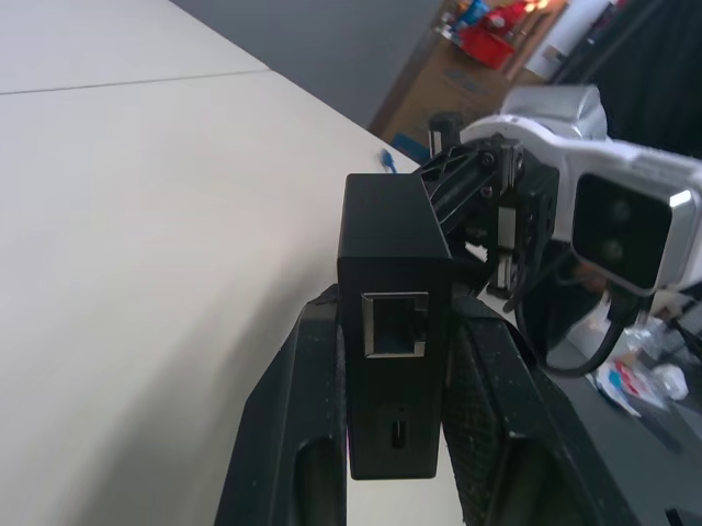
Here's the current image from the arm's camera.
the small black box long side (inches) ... 2.8
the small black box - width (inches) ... 0.7
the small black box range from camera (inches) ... 2.9
